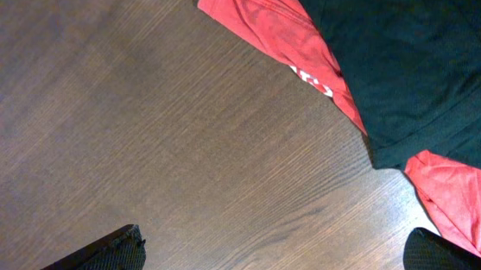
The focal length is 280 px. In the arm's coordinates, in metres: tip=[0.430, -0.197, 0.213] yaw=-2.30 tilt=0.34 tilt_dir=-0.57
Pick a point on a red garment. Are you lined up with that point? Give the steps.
Red garment: pixel (257, 9)
Going straight down, the gripper lands at: (285, 150)
Gap right in the image ≈ -0.030 m
Gap up in the image ≈ 0.148 m
Image right, in the arm's axes = (cos(yaw), sin(yaw)) = (cos(-2.30), sin(-2.30)) = (-0.666, -0.746)
Image up, in the arm's axes = (-sin(yaw), cos(yaw)) = (0.746, -0.666)
Move = gap right × image right + gap up × image up = -0.030 × (-0.666, -0.746) + 0.148 × (0.746, -0.666) = (0.130, -0.076) m
New position = tip + move = (0.430, -0.197) + (0.130, -0.076) = (0.560, -0.273) m
Length of the move = √(0.130² + (-0.076)²) = 0.151 m
Lined up (within 0.02 m)? 0.151 ≥ 0.02, so no
